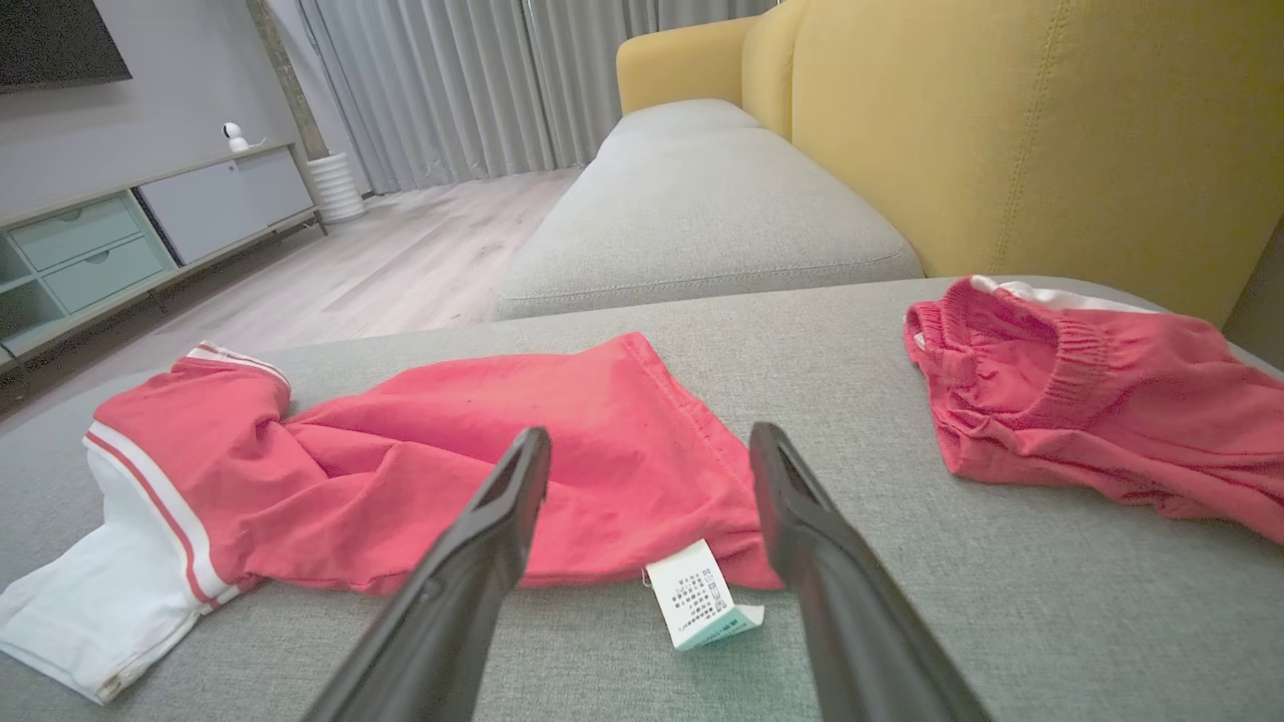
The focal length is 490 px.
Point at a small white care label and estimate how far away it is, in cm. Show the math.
Pixel: (698, 592)
Edges: (687, 546), (722, 638)
Span in the image = √((722 − 687)² + (638 − 546)²) = 98 px
Physical span ≈ 3.5 cm
Depth = focal length × physical span / span in the image = 490 × 3.5 / 98 = 17.5 cm
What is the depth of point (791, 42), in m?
1.346
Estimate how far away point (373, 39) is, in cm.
313.3
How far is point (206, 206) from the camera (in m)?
2.020
